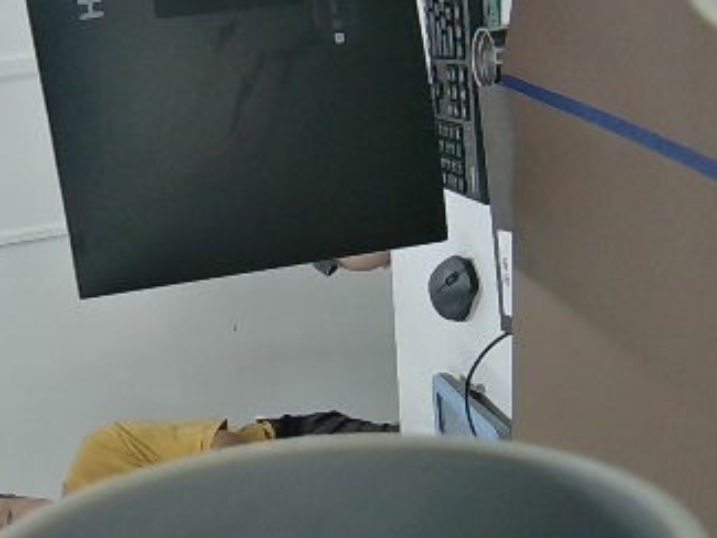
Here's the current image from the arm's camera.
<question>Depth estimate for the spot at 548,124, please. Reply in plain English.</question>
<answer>Roughly 2.4ft from the viewpoint.</answer>
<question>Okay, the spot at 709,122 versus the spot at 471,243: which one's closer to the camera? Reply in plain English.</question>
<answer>Pretty sure it's the spot at 709,122.</answer>
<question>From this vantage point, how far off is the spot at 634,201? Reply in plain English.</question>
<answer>About 2.1ft.</answer>
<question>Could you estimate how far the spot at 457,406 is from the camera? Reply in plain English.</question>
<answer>About 4.2ft from the camera.</answer>
